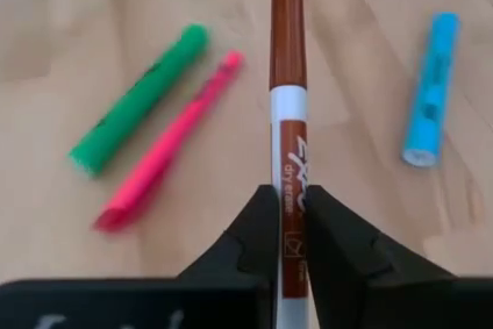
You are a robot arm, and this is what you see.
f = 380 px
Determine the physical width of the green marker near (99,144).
1.6 cm
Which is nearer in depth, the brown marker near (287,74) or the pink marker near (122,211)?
the brown marker
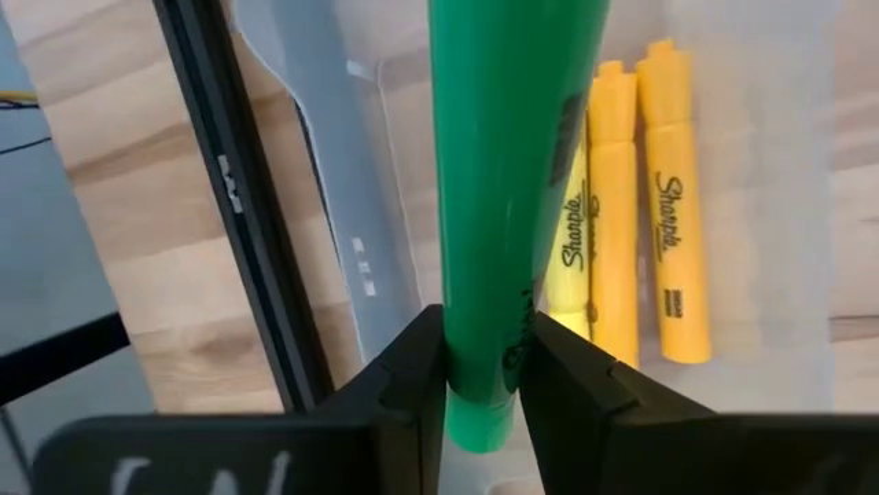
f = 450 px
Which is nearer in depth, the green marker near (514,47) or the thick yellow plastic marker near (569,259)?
the green marker
